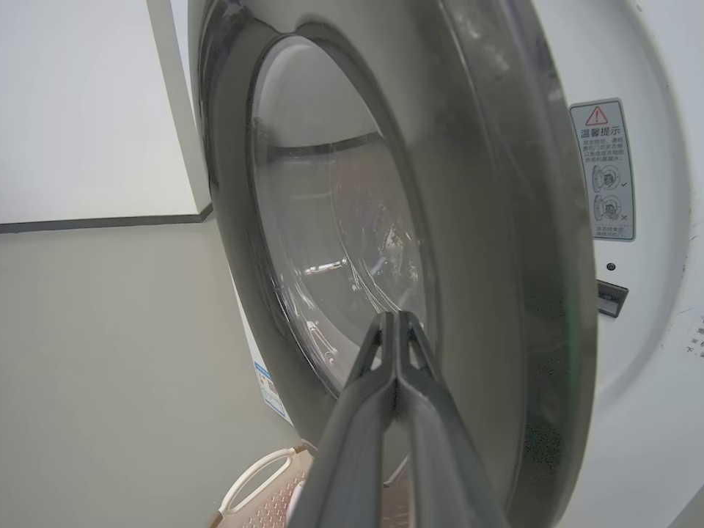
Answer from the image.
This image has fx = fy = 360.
depth from camera for the surface at [691, 107]
[A] 11 centimeters
[B] 17 centimeters
[C] 7 centimeters
[B]
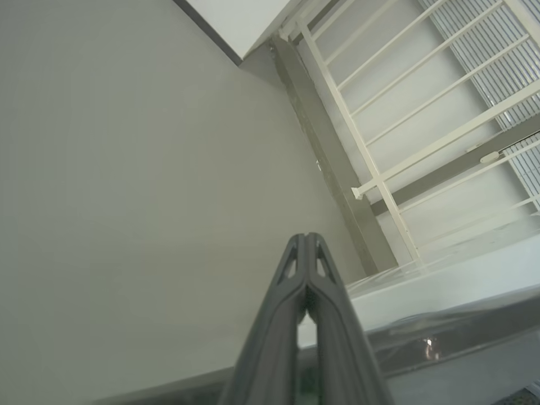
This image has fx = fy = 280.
depth from camera for the white railing at [396, 113]
[A] 114 centimeters
[B] 191 centimeters
[C] 41 centimeters
[D] 68 centimeters
[A]
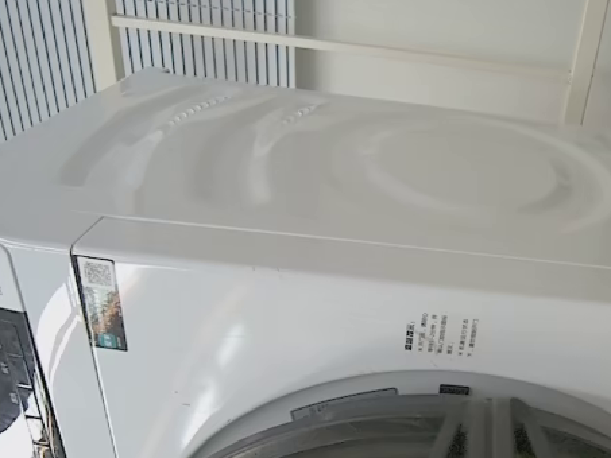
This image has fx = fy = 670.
depth from camera for the surface at [320, 295]
[A] 15 centimeters
[B] 42 centimeters
[C] 29 centimeters
[D] 21 centimeters
[B]
